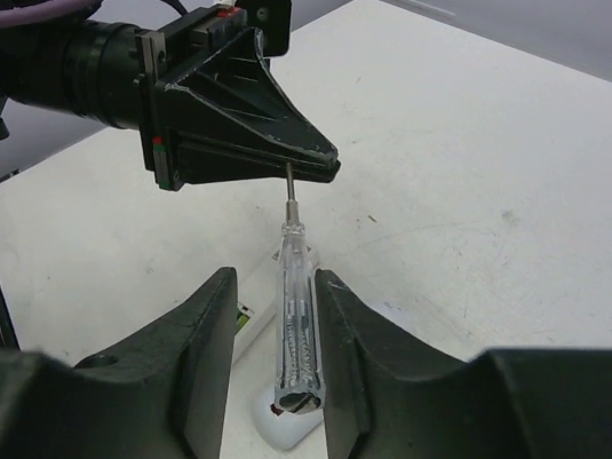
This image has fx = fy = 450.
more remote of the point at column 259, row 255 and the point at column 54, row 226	The point at column 54, row 226
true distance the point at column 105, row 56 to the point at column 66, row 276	31 centimetres
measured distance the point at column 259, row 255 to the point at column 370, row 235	11 centimetres
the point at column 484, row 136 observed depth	52 centimetres
